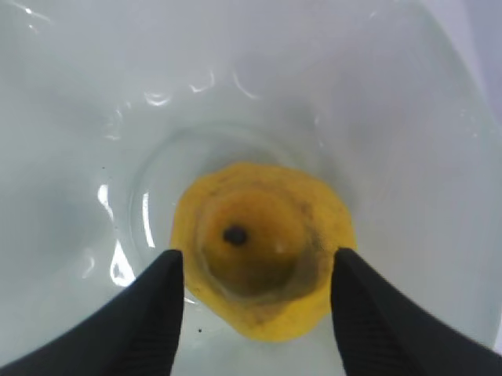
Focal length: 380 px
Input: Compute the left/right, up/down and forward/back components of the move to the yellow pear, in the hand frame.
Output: Right by 0.1 cm, up by 1.4 cm, forward by 0.5 cm.
